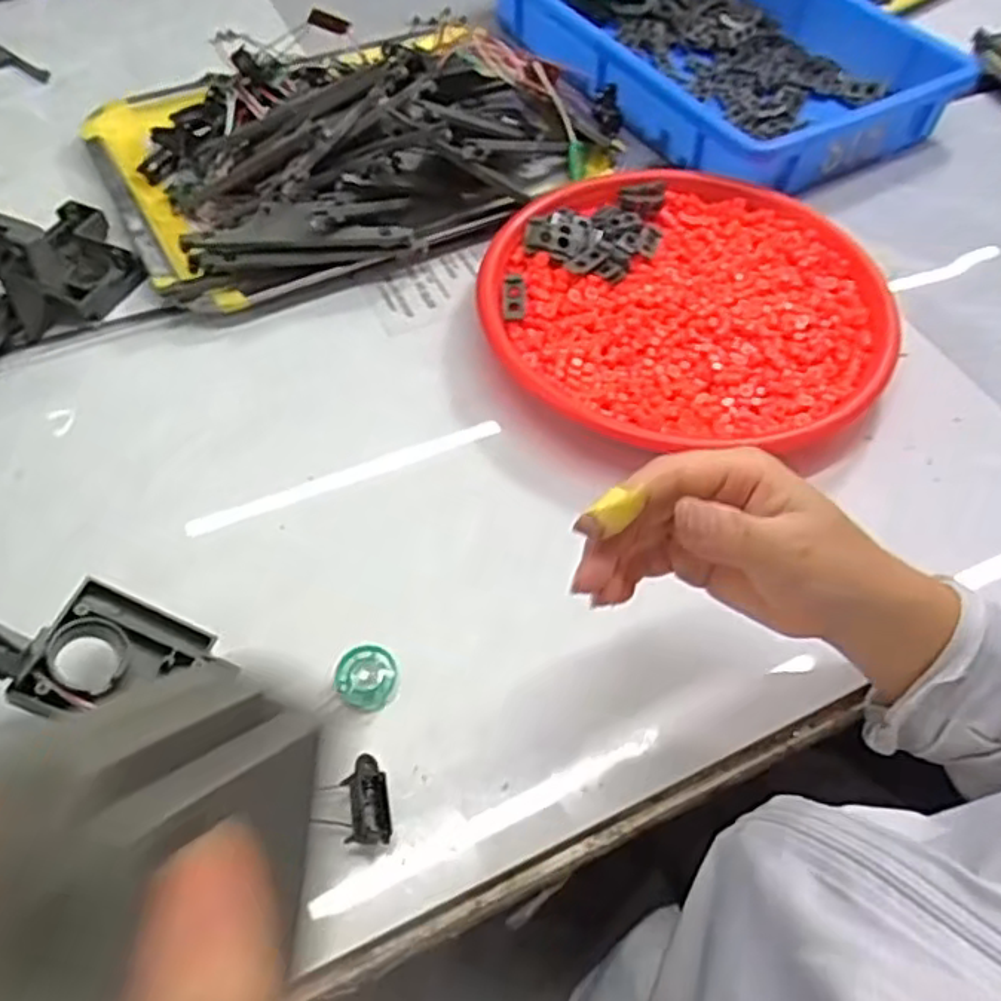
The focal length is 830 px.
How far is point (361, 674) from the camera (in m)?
0.386
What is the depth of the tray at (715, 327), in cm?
53.8
